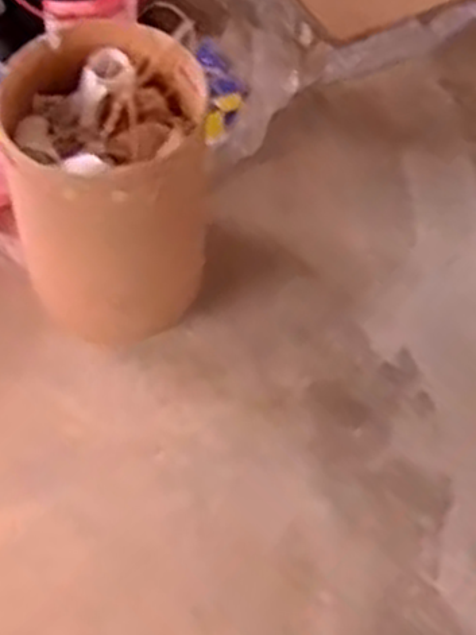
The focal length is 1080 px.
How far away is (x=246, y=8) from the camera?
83.78 inches

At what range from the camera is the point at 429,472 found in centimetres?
161.5

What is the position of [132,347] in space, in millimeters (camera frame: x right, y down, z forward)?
(-164, 45, 1694)

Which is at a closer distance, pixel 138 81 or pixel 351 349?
pixel 138 81

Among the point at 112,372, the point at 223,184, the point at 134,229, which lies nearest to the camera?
the point at 134,229

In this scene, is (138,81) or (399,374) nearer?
(138,81)

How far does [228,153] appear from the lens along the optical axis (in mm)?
1942

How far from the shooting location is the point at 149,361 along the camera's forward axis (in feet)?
5.537

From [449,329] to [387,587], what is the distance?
439 mm

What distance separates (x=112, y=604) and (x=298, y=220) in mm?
701

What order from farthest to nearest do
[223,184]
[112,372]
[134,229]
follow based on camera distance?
[223,184] → [112,372] → [134,229]

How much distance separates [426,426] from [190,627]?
1.477 feet

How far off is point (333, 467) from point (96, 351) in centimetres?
39.2

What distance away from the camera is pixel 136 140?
1559 mm

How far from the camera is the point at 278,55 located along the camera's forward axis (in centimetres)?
204.6

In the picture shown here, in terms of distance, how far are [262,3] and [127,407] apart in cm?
94.8

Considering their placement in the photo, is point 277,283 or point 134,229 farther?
point 277,283

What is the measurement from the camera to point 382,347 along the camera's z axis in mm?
1743

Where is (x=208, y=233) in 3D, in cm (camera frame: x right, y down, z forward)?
(-4.9, -13.9, 179.2)

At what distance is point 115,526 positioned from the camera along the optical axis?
1.574m

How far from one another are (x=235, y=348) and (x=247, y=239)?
0.674 ft

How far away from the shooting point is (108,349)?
1685 mm

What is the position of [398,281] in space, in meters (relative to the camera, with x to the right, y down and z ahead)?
(0.259, -0.063, 1.813)
